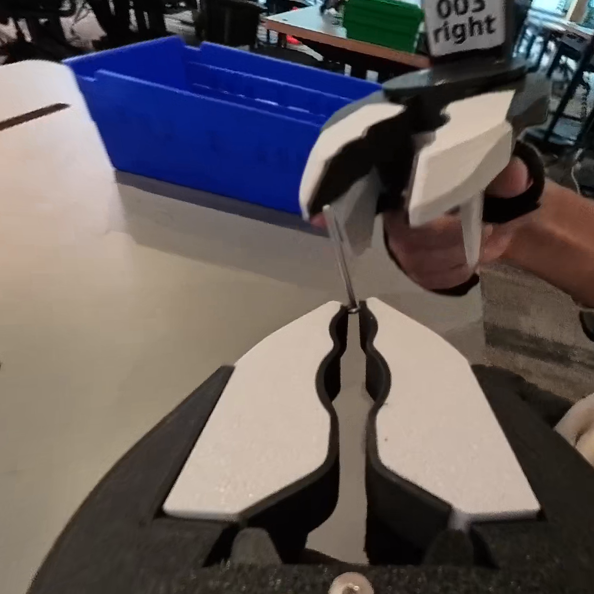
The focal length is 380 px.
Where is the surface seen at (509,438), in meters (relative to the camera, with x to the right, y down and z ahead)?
(0.042, 0.028, 0.067)

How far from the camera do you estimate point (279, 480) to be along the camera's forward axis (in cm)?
6.6

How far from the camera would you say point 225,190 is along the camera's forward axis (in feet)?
1.497

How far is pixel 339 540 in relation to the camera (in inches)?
7.46

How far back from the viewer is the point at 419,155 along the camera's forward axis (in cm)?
12.4

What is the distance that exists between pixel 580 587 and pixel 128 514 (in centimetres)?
6.9

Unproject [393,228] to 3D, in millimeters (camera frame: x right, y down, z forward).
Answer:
(58, -39, 219)

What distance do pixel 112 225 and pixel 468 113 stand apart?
1.134 feet

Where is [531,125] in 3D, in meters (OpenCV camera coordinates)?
(0.092, -0.066, 0.141)

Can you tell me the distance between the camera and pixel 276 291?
0.342 metres

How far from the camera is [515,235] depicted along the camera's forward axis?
0.270 meters

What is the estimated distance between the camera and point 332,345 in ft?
0.328

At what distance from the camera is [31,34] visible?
115.77 inches

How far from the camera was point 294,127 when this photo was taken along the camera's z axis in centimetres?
37.6
